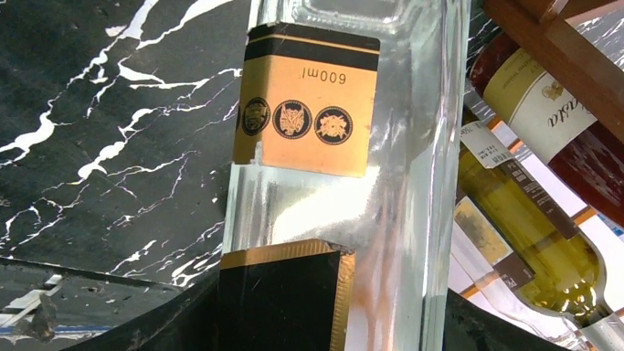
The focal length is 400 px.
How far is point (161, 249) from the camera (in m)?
0.305
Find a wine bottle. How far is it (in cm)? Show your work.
Pixel: (338, 226)
Endpoints: (227, 209), (451, 229)
Size in pixels = sqrt((451 - 227)^2 + (229 - 209)^2) = 225 px
Physical size: about 6.0 cm
Depth = focal length * physical size / size in pixels = 400 * 6.0 / 225 = 10.7 cm
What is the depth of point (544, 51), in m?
0.251
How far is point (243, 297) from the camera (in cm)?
9.7
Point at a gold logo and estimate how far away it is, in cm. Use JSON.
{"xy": [292, 119], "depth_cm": 10.0}
